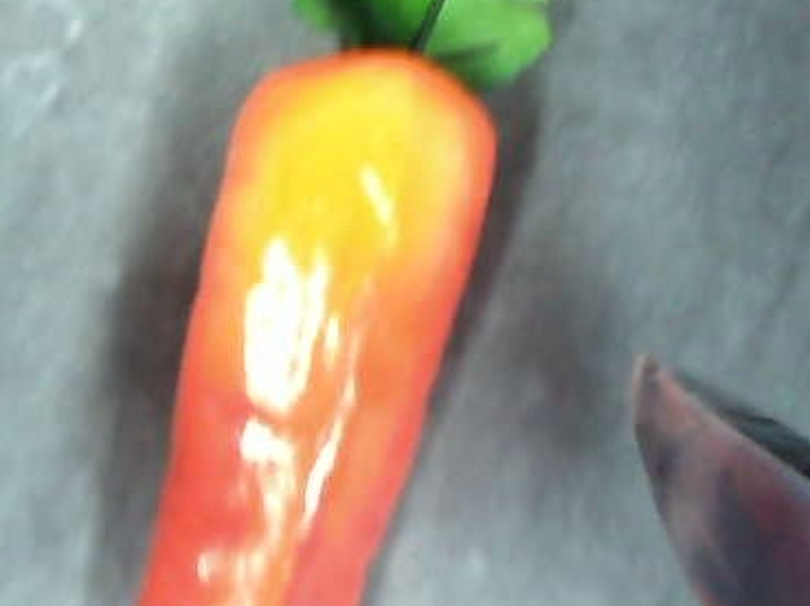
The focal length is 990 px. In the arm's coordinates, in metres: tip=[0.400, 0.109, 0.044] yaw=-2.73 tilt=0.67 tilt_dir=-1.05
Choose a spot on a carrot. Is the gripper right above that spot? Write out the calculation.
Carrot: pixel (325, 306)
Going straight down, the gripper lands at: (297, 383)
Error right in the picture ≈ 0.005 m
Error up in the picture ≈ 0.009 m
Picture right, in the arm's axes = (cos(yaw), sin(yaw)) = (cos(-2.73), sin(-2.73)) = (-0.916, -0.400)
Picture up, in the arm's axes = (-sin(yaw), cos(yaw)) = (0.400, -0.916)
Move = error right * picture right + error up * picture up = 0.005 * (-0.916, -0.400) + 0.009 * (0.400, -0.916) = (-0.001, -0.010) m
New position = tip + move = (0.400, 0.109) + (-0.001, -0.010) = (0.399, 0.099) m
Distance to move = sqrt((-0.001)^2 + (-0.010)^2) = 0.010 m
Lined up (within 0.02 m)? 0.010 < 0.02, so yes
